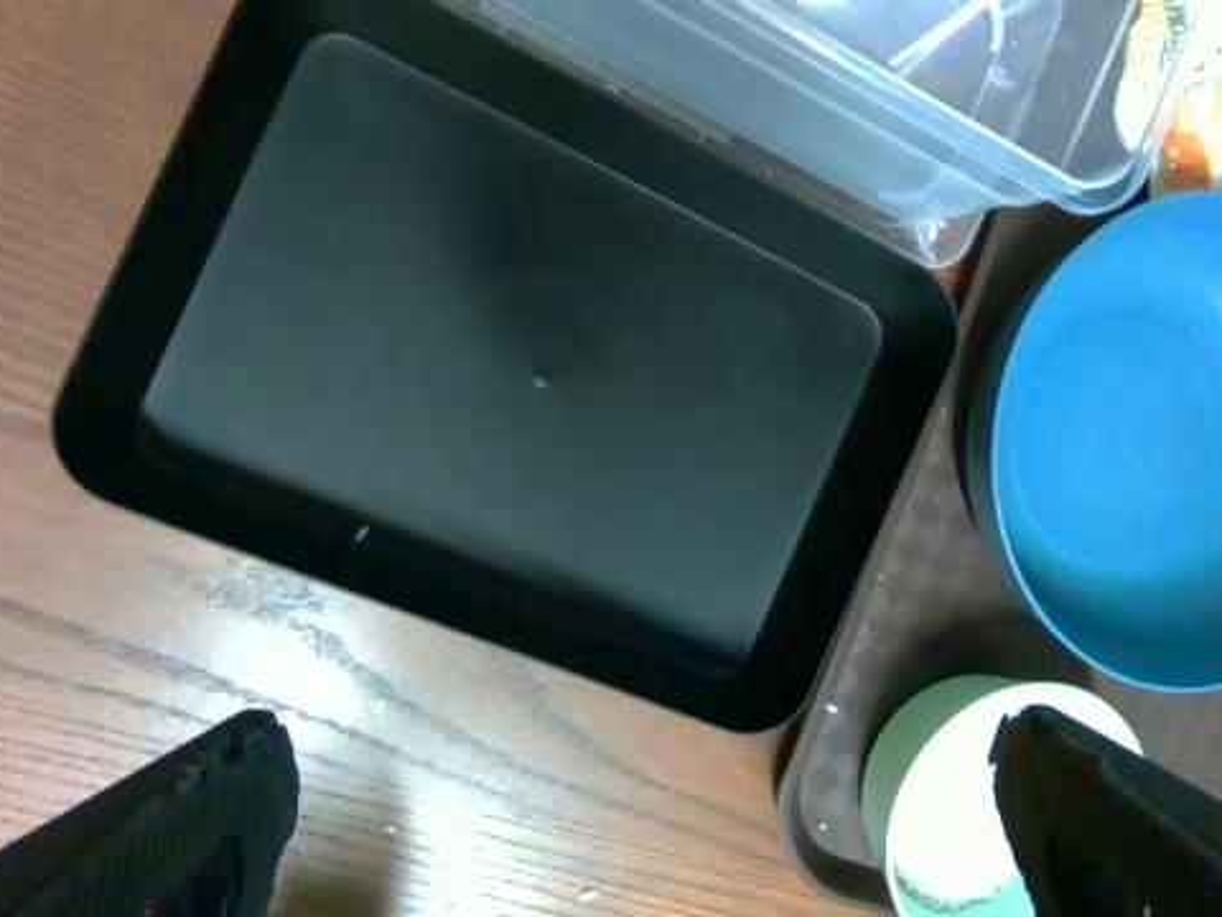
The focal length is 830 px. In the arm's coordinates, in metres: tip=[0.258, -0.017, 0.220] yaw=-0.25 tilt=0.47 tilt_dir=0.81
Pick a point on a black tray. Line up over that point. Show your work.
Black tray: pixel (500, 368)
Going straight down, the gripper lands at: (491, 517)
Gap right in the picture ~ 0.003 m
Gap up in the picture ~ 0.057 m
Picture right, in the arm's axes = (cos(yaw), sin(yaw)) = (cos(-0.25), sin(-0.25)) = (0.969, -0.247)
Picture up, in the arm's axes = (-sin(yaw), cos(yaw)) = (0.247, 0.969)
Move = gap right * picture right + gap up * picture up = 0.003 * (0.969, -0.247) + 0.057 * (0.247, 0.969) = (0.017, 0.054) m
New position = tip + move = (0.258, -0.017) + (0.017, 0.054) = (0.275, 0.037) m
Distance to move = sqrt(0.017**2 + 0.054**2) = 0.057 m
Lined up already (within 0.02 m)? 0.057 >= 0.02, so no
